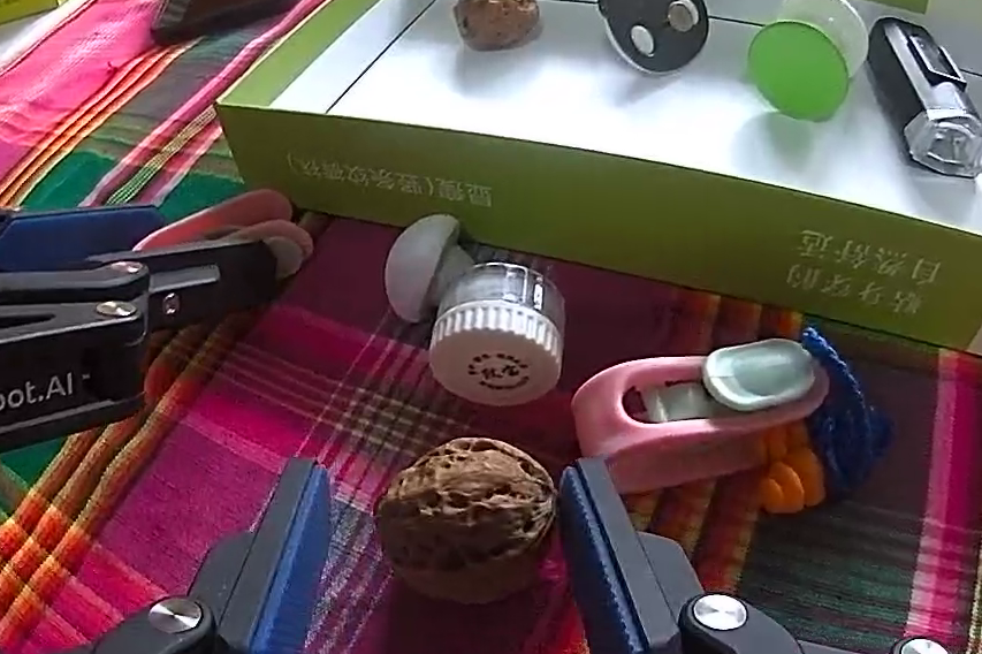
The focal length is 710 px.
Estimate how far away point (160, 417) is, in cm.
16.4
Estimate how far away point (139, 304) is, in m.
0.123
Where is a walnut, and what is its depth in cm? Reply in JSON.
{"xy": [465, 524], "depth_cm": 10.9}
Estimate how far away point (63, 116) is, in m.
0.285
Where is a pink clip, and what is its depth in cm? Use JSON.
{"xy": [651, 456], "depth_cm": 12.0}
